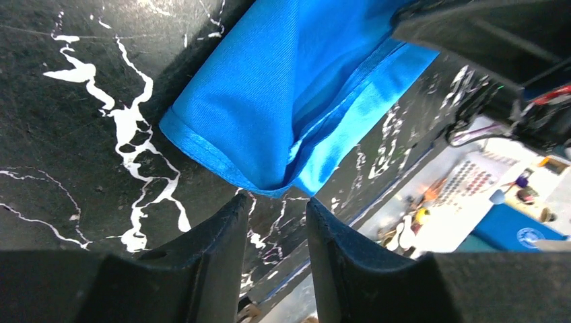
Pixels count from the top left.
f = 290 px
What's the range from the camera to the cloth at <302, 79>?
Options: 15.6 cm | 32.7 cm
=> 15.6 cm
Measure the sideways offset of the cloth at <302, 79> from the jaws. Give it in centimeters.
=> right: 1.4 cm
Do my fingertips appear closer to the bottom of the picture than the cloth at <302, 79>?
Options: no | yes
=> yes
